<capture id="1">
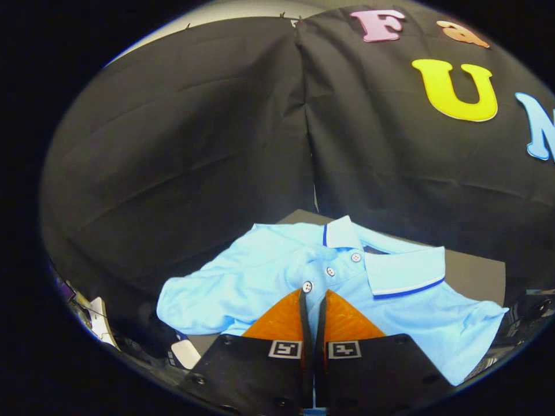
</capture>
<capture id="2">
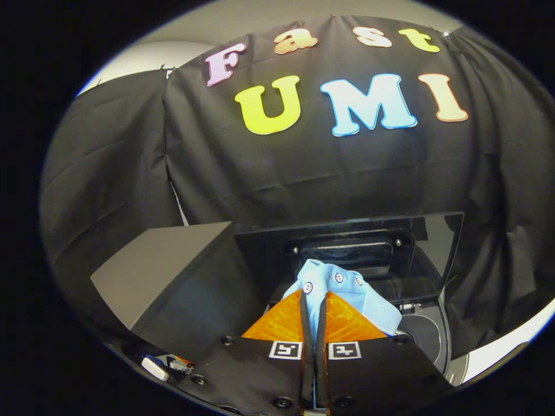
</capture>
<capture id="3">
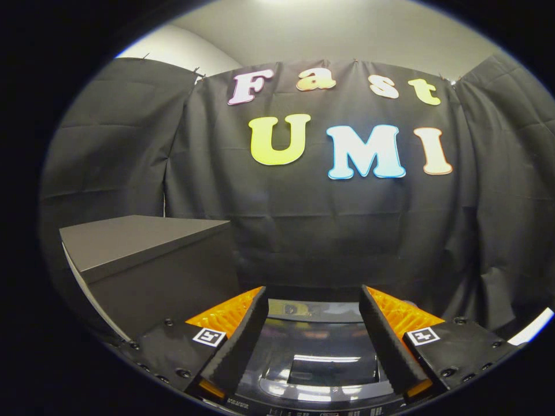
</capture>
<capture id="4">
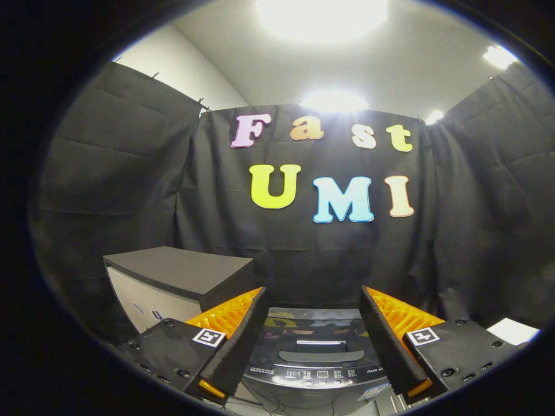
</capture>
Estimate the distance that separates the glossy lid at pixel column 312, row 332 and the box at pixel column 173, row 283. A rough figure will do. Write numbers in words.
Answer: Sixteen inches.
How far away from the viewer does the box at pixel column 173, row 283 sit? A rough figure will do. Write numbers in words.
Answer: Twelve inches.
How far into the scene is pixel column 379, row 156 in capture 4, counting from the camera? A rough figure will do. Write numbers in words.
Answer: Forty-two inches.
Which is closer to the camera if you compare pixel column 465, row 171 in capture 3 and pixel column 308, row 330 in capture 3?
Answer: Pixel column 308, row 330 in capture 3.
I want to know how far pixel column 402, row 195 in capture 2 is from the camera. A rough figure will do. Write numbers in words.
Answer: Twenty-six inches.
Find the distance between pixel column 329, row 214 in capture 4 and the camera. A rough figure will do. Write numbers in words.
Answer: Forty-one inches.
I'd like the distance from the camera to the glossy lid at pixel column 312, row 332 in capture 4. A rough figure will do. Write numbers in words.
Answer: Seventeen inches.
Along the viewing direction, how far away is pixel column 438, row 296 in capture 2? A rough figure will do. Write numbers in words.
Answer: Nine inches.
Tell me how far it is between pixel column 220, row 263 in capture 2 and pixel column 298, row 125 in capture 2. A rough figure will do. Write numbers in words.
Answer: Twenty-seven inches.
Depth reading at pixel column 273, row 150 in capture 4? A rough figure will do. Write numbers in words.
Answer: Forty-seven inches.
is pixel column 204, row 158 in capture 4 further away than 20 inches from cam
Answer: Yes.
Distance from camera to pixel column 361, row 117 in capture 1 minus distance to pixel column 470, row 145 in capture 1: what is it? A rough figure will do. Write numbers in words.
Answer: Nine inches.
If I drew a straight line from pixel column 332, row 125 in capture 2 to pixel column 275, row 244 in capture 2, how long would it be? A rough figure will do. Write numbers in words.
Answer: Twenty-five inches.
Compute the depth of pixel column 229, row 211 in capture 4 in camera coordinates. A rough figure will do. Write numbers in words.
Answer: Forty-four inches.
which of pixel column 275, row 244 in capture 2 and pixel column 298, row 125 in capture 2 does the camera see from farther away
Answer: Pixel column 298, row 125 in capture 2.
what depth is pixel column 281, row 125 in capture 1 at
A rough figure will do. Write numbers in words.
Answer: Twenty-six inches.
